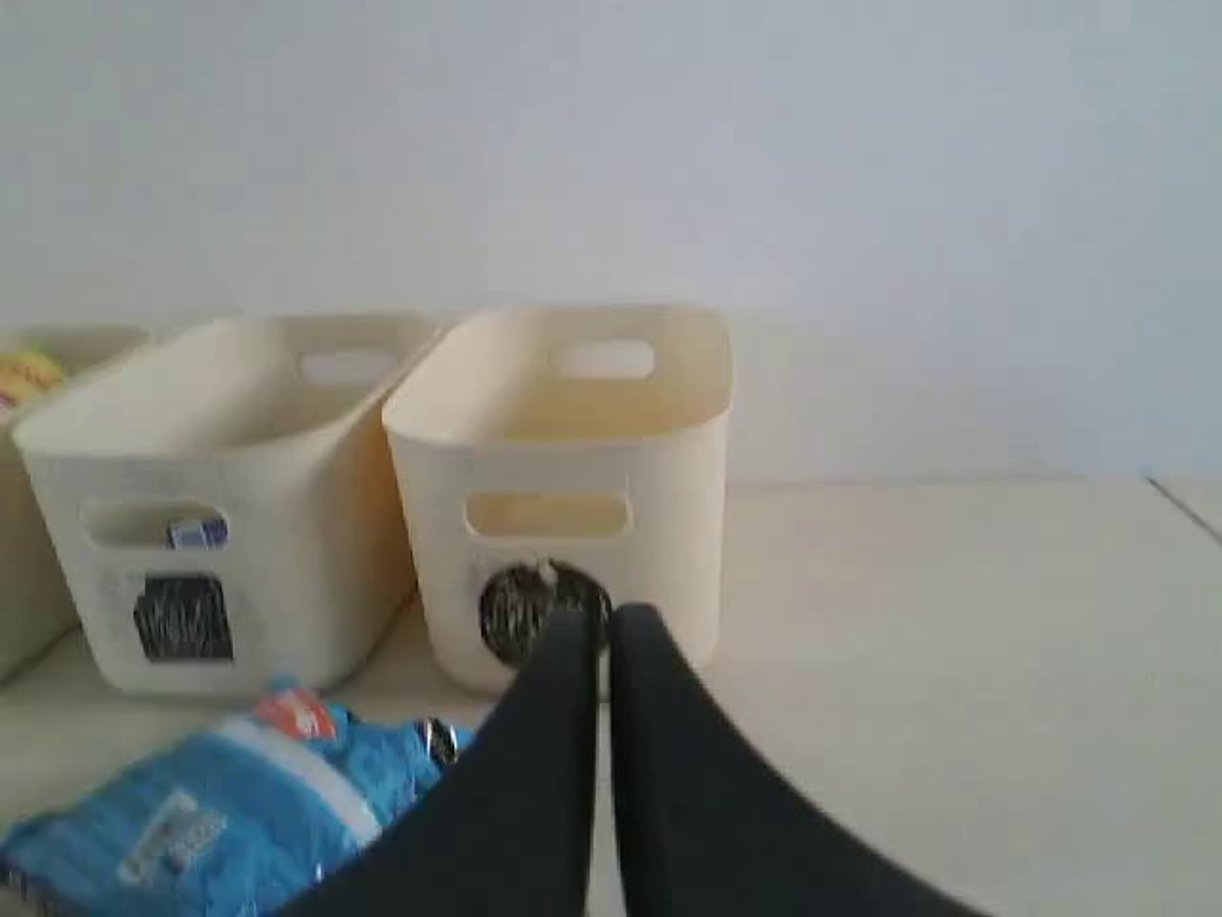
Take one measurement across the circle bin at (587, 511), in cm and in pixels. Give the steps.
Real size ≈ 15.7 cm
Opposite edges: (405, 510), (724, 478)
Size in the image = sqrt((724 - 405)^2 + (510 - 478)^2) = 321 px
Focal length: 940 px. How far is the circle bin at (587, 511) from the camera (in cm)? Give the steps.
Depth = focal length * real size / size in the image = 940 * 15.7 / 321 = 46.0 cm
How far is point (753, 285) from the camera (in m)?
0.645
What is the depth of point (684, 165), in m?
0.614
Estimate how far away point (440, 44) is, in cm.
59.1
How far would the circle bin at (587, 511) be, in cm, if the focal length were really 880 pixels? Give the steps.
Depth = focal length * real size / size in the image = 880 * 15.7 / 321 = 43.0 cm
